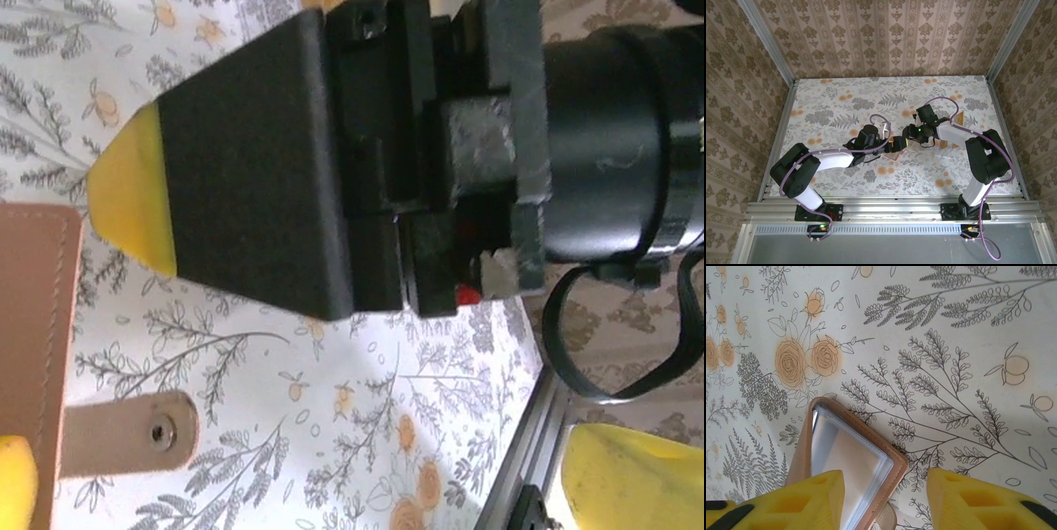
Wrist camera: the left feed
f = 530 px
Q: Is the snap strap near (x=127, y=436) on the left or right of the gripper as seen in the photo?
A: left
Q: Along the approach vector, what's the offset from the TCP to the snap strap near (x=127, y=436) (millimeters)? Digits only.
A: 44
